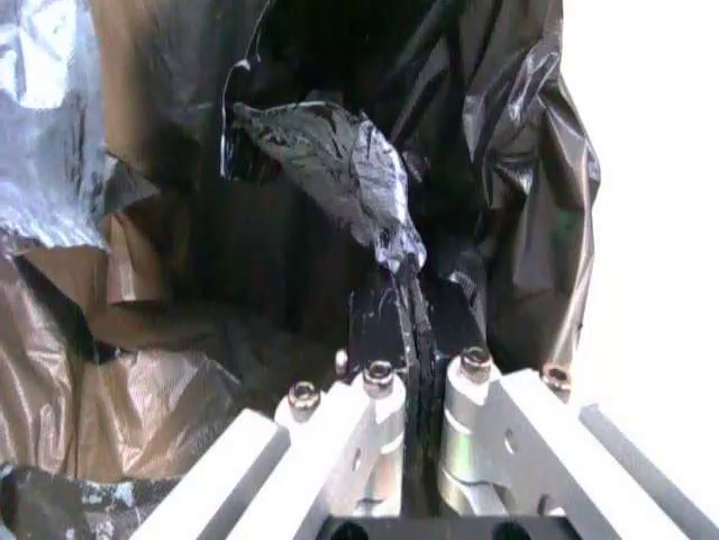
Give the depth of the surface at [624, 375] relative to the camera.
Somewhere near 9.9 inches.
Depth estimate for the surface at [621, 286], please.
Its depth is about 9.4 inches.
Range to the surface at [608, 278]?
9.4 inches.
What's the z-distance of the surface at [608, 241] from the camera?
Around 9.2 inches.
